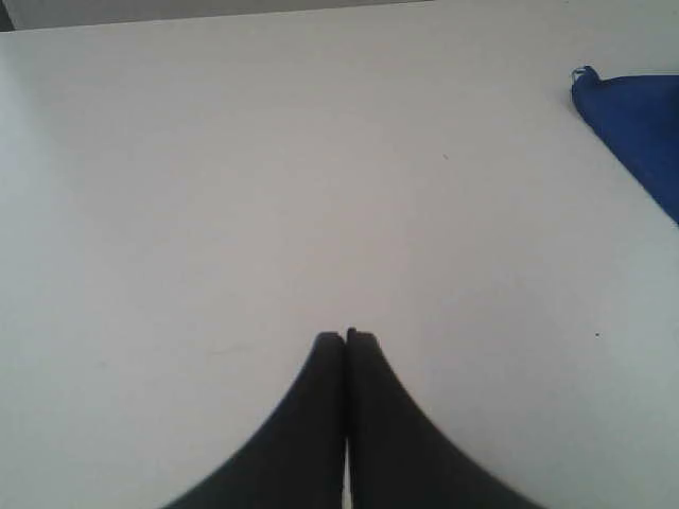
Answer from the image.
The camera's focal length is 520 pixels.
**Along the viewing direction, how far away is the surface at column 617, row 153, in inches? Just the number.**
16.1

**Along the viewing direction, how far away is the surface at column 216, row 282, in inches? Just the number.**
12.6

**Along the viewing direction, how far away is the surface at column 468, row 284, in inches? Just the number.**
12.3

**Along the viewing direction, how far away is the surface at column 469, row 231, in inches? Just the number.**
13.7

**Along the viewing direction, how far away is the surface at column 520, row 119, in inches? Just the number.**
17.9

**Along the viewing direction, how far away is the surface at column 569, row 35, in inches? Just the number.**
22.5

